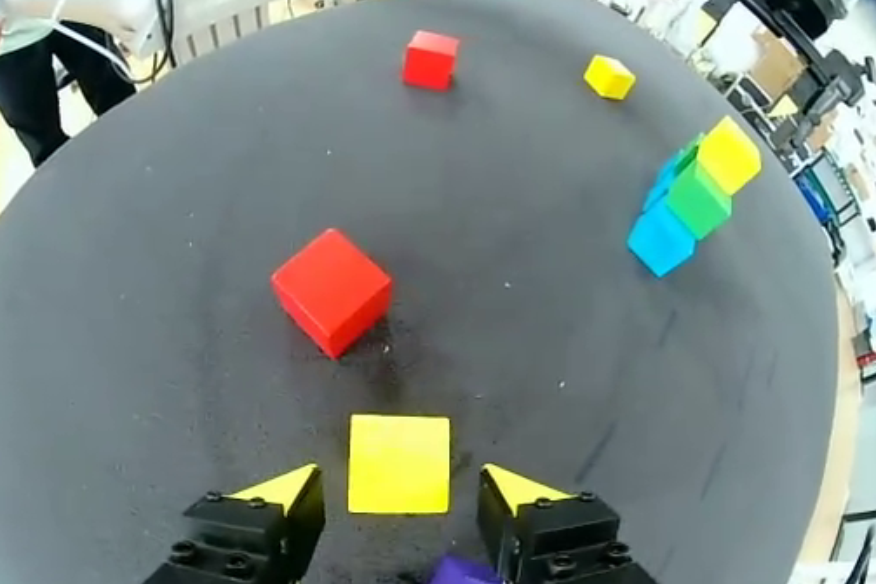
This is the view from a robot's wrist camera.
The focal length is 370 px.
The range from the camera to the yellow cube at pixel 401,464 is 0.105 meters.
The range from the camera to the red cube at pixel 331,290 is 0.118 meters.
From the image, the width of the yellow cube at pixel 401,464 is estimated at 0.030 meters.
